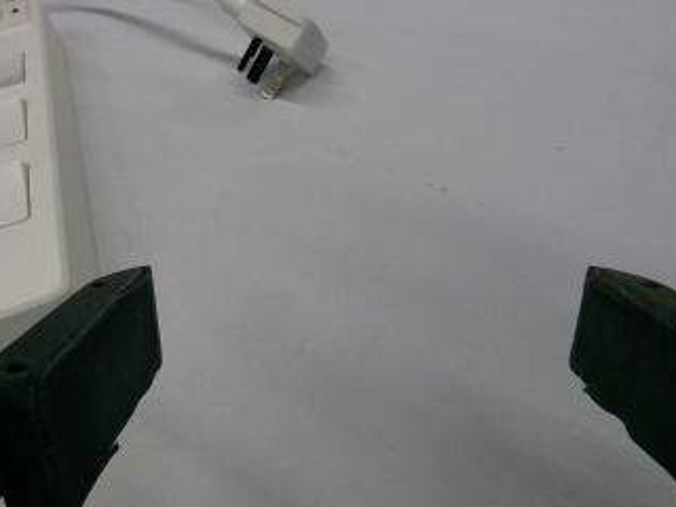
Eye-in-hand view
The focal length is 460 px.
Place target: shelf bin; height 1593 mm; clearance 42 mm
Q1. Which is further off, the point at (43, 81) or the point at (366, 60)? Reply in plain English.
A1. That would be the point at (366, 60).

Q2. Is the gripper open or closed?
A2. Open

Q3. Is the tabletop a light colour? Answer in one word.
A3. Yes

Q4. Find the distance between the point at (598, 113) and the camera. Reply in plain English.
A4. Depth: 0.20 m.

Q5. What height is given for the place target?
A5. 1593 mm

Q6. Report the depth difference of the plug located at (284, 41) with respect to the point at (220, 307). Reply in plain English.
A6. Depth difference is 0.05 m.

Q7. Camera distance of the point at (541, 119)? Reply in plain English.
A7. Close to 0.20 m.

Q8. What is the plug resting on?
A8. The plug is resting on a pale, flat surface.

